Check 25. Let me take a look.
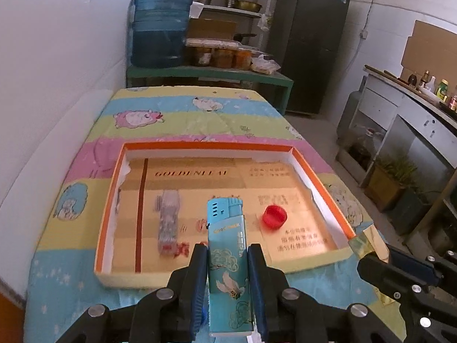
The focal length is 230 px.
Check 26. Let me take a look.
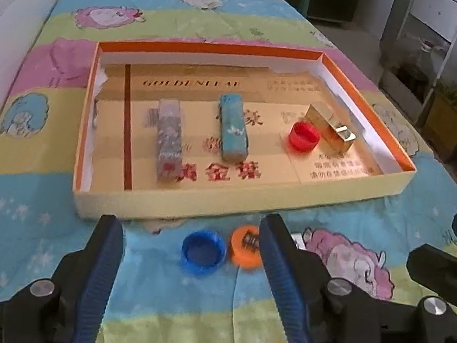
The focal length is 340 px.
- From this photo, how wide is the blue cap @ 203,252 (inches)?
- roughly 1.2 in
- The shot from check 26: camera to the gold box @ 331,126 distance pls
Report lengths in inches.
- The camera is 12.8 in from the gold box @ 331,126.
